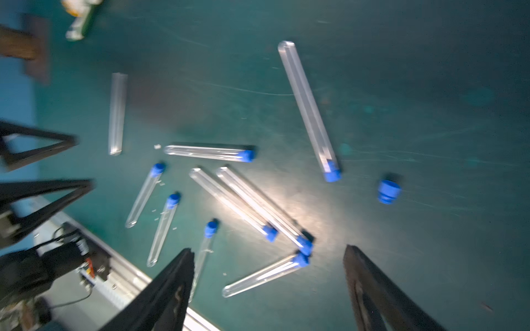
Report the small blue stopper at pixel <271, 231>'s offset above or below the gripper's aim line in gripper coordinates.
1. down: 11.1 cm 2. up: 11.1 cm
1. down: 11.1 cm
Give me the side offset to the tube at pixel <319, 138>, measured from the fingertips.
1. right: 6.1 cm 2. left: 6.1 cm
1. right: 6.1 cm
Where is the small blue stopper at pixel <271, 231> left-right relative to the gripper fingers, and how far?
Right: 0.7 cm
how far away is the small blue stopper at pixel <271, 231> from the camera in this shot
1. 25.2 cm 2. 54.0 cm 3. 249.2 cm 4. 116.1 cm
1. 25.2 cm
